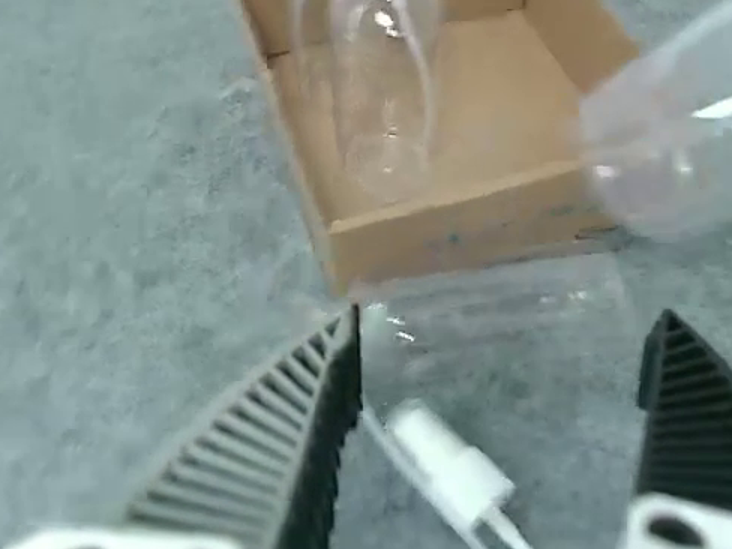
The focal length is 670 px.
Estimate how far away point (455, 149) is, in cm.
32.2
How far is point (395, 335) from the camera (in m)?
0.260
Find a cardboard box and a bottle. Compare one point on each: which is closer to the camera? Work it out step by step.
Cardboard box: pixel (530, 39), depth ≈ 37.3 cm
Bottle: pixel (386, 9), depth ≈ 23.1 cm
Comparison: 23.1 < 37.3
Closer: bottle
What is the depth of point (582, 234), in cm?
29.7
